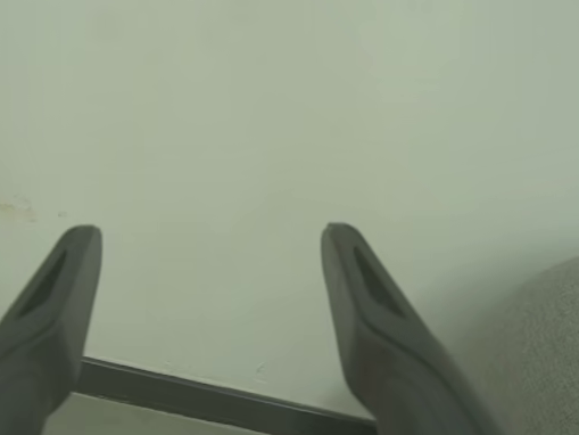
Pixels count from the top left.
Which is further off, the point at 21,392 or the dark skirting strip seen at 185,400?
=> The dark skirting strip seen at 185,400.
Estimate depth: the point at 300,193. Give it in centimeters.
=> 41.5 centimeters.
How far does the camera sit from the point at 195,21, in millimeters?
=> 358 millimeters.
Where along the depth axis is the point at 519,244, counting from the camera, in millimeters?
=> 421 millimeters.
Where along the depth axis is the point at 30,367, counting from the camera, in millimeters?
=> 79 millimeters.
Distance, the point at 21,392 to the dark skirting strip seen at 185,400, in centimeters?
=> 48.5 centimeters.
